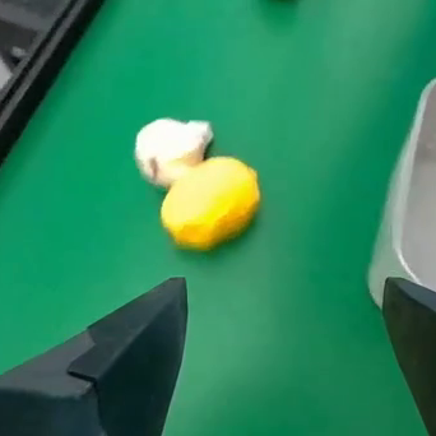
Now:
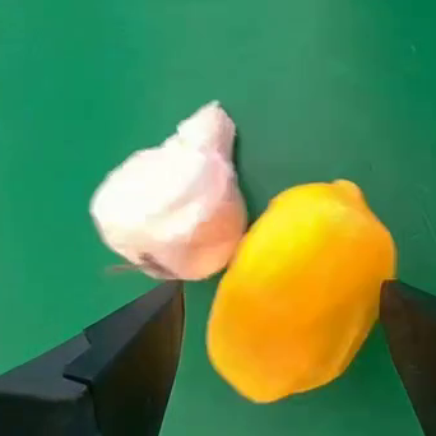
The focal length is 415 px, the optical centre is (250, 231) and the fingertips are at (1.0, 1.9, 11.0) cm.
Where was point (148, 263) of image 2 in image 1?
[152, 165]
